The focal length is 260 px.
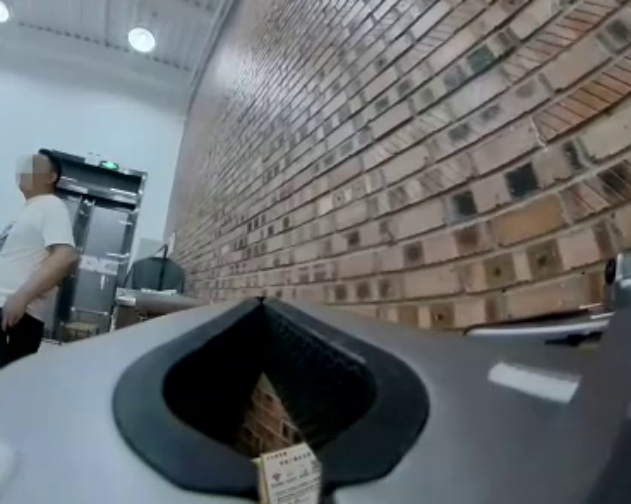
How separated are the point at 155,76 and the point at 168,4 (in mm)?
1709

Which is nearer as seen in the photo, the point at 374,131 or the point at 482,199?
the point at 482,199

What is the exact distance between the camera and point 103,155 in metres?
3.245

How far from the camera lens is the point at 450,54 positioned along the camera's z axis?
427mm

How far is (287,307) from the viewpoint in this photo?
111mm

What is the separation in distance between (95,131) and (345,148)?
4.903 metres

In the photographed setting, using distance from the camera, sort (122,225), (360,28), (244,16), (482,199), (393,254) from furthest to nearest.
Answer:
(122,225)
(244,16)
(360,28)
(393,254)
(482,199)

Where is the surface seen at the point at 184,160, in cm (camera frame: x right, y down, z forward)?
(-194.9, -131.9, 334.6)

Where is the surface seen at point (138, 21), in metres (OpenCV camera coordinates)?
(-3.169, -4.156, 2.750)

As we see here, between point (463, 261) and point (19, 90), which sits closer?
point (463, 261)

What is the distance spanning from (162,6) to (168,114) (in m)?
2.123

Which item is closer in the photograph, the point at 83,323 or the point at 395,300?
the point at 395,300

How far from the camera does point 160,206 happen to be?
3896mm

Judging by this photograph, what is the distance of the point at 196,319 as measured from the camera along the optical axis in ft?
0.306

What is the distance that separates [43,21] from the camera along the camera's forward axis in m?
1.843

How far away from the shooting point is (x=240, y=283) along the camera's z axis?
3.723ft

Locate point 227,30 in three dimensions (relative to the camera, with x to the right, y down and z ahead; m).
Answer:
(-1.113, -3.042, 2.553)

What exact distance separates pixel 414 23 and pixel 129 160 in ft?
15.640

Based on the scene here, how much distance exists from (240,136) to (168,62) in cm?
495.0

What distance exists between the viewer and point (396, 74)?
539 mm

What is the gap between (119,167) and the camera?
3.429m

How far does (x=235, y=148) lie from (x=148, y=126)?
12.839 ft

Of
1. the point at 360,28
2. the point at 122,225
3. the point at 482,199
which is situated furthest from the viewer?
the point at 122,225
